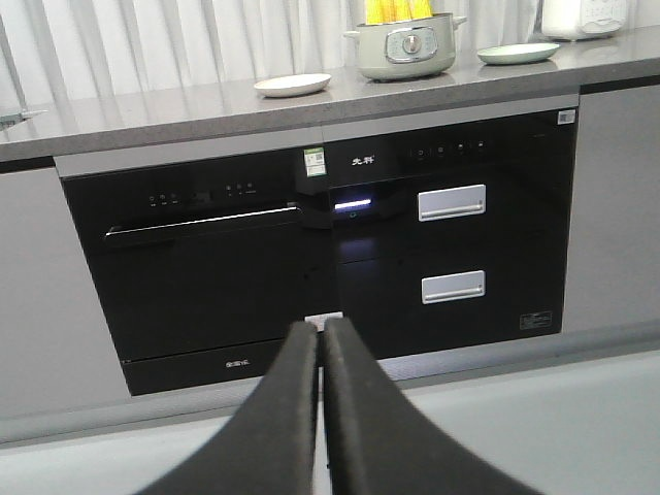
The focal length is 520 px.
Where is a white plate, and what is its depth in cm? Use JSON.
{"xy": [271, 90], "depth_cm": 121.6}
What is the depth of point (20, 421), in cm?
138.5
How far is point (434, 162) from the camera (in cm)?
119.6
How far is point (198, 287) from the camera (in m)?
1.262
